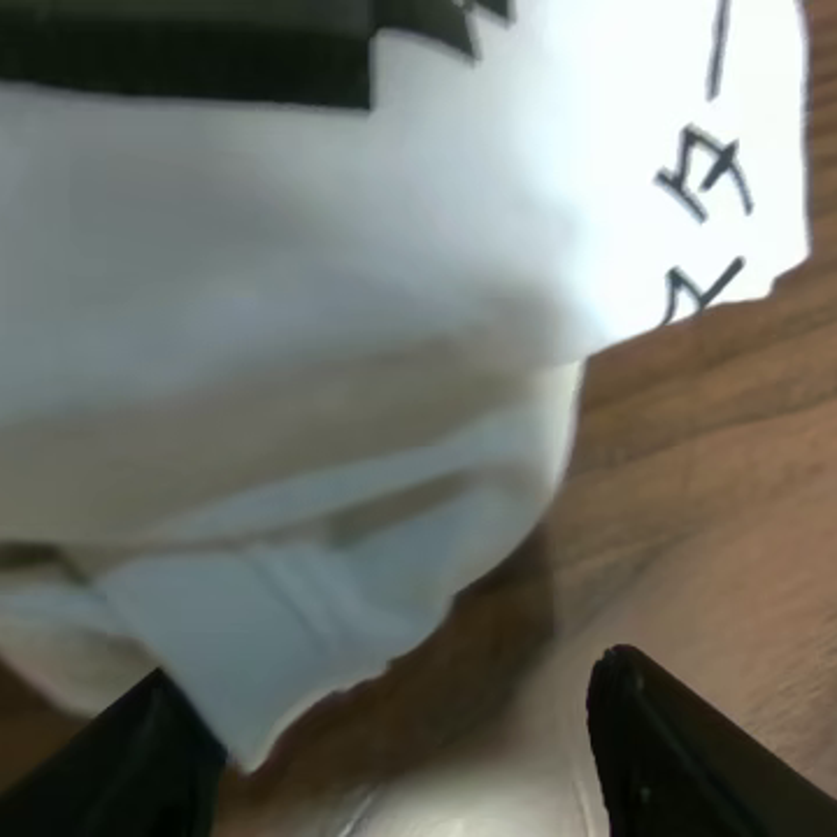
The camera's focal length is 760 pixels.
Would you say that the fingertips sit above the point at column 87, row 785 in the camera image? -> Yes.
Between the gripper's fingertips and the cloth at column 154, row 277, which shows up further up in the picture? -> In the picture, the cloth at column 154, row 277 appears further up.
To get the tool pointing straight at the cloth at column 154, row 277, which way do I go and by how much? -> Jog 20 millimetres to the left and 56 millimetres up.
